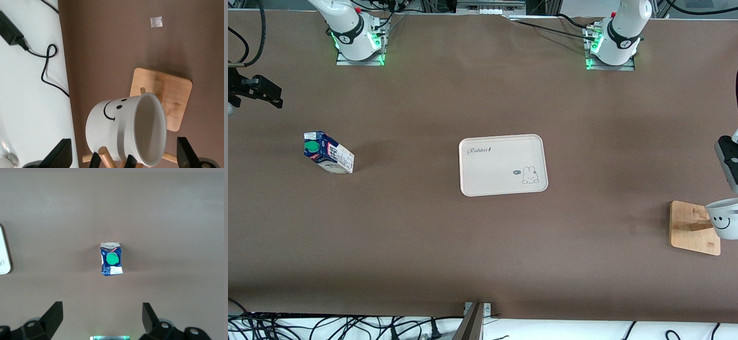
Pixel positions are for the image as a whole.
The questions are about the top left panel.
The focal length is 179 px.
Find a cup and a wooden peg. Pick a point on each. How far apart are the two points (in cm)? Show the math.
Cup: at (121, 129), depth ≈ 20.4 cm
Wooden peg: at (106, 160), depth ≈ 18.2 cm
Gap across the image ≈ 2.9 cm
Depth gap = 20.4 - 18.2 = 2.2 cm
Distance = √(gap across the image² + depth gap²) = √(2.9² + 2.2²) = 3.6 cm
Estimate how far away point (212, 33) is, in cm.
42.5
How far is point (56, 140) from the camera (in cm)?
65.9
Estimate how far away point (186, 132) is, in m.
0.515
